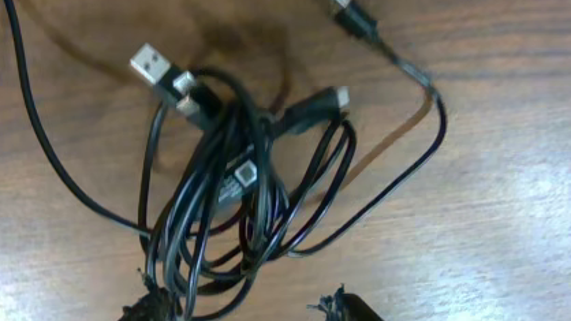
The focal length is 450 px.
farther item, the surface at (168, 211) vs the surface at (288, 74)	The surface at (288, 74)
the surface at (298, 0) depth	20.9cm
the surface at (555, 243) to the surface at (298, 0) dist	20.7cm
the surface at (555, 243) distance from viewpoint	26.9cm
